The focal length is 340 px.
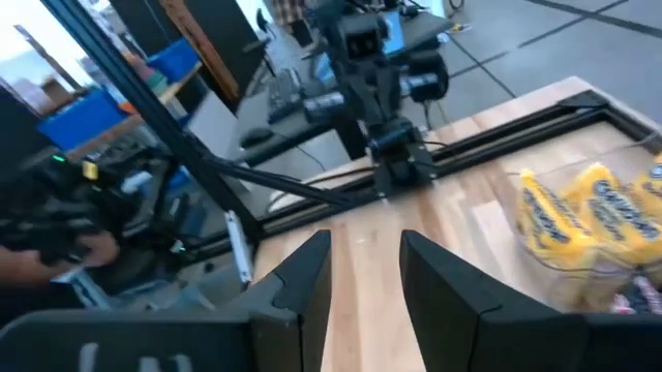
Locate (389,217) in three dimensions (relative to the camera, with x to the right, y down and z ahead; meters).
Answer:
(0.104, 0.057, 0.652)

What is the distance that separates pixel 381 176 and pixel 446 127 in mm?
214

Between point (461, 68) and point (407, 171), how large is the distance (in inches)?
94.03

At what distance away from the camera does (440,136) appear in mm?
763

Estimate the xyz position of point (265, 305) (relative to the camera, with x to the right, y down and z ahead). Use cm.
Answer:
(-1.3, 2.1, 6.0)

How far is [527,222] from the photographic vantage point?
41.9 cm

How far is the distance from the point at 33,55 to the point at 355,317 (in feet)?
10.260

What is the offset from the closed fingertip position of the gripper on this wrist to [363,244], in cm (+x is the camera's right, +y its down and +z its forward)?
(4.2, 8.7, 51.9)

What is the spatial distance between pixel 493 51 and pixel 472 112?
2.846ft

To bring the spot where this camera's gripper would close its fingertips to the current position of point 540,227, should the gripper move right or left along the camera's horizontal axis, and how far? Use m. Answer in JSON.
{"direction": "right", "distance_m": 0.230}

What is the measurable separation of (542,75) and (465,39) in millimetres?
1108

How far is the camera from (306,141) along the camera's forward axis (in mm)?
1013

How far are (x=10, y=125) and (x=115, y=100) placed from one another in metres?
0.621

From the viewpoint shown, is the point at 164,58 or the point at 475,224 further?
the point at 164,58

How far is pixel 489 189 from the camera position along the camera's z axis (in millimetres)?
592

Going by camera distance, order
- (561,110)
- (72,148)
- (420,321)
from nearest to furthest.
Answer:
1. (420,321)
2. (561,110)
3. (72,148)

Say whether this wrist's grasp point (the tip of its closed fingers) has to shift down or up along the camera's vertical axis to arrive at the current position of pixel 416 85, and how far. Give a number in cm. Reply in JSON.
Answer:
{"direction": "up", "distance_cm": 15.5}

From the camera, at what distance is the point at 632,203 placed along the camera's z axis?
0.385 meters

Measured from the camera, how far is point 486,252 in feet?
1.656

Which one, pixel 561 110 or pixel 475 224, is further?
pixel 561 110

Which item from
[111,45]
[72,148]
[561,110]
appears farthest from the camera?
[72,148]

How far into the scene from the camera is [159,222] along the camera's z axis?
2.595ft

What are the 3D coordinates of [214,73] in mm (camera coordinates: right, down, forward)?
(-1340, -1265, 3679)

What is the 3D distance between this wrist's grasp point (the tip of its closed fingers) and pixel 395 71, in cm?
35.2

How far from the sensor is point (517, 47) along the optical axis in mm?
2547

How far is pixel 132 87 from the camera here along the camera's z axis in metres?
0.545

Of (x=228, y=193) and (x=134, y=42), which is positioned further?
(x=134, y=42)
